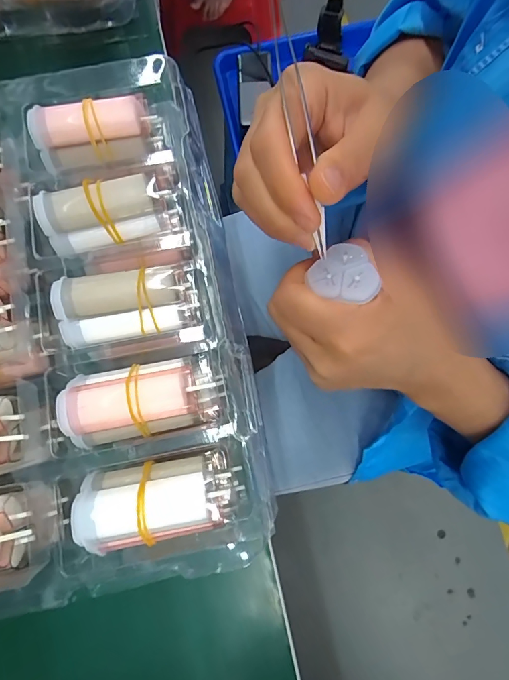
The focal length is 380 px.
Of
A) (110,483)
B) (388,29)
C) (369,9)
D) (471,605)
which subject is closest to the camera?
(110,483)

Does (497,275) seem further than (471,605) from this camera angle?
No

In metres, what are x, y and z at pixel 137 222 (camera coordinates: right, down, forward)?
(-0.064, -0.064, 0.209)

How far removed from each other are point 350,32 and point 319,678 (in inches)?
44.84

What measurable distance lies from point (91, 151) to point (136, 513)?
19.6cm

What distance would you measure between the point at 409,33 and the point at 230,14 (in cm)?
100.9

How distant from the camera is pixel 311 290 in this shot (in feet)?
0.65

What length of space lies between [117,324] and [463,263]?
21.4cm

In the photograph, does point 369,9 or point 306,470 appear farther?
point 369,9

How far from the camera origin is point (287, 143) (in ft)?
0.54

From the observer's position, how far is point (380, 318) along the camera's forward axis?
7.47 inches

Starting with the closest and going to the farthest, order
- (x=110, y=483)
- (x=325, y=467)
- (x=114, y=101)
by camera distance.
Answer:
(x=110, y=483) < (x=114, y=101) < (x=325, y=467)

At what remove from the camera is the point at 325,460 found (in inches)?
14.73

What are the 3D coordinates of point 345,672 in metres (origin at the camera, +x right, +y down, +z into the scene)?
(0.177, 0.646, 0.745)

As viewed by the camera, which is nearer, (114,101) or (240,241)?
(114,101)

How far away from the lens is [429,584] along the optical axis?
2.646ft

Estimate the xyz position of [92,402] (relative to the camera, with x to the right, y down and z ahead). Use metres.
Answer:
(-0.077, 0.029, 0.182)

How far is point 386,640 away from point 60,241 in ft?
3.12

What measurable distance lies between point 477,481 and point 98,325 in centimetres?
23.7

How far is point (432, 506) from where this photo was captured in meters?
0.83

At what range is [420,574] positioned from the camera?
0.81 m

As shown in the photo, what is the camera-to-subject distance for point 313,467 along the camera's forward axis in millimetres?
376

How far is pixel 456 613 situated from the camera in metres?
0.78
